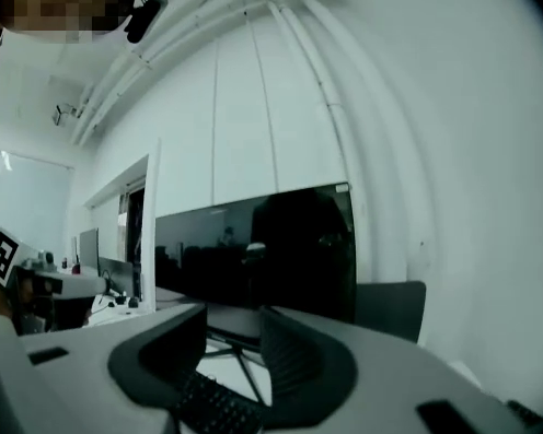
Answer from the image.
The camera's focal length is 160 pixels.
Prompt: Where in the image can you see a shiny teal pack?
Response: Can't see any shiny teal pack.

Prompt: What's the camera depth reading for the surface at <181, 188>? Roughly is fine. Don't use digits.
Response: Seventy-nine centimetres.

